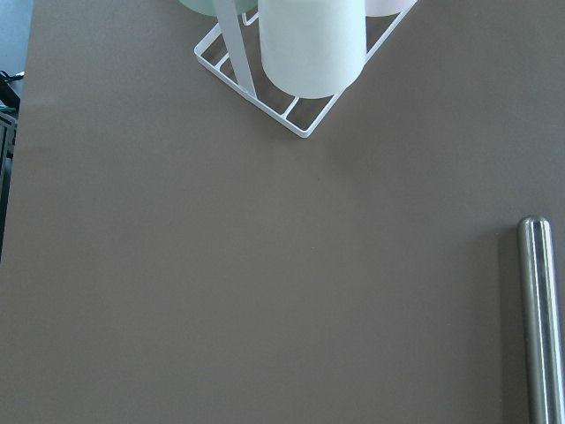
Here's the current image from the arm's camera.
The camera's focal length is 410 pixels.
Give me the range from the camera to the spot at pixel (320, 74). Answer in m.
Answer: 0.267 metres
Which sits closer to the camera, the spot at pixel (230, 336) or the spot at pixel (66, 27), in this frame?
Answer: The spot at pixel (230, 336)
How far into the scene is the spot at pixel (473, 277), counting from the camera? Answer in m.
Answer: 0.342 metres
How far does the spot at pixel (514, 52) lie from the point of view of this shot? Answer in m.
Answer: 0.377 metres
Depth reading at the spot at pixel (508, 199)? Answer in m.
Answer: 0.352 metres
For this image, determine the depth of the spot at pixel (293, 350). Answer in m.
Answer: 0.338 metres
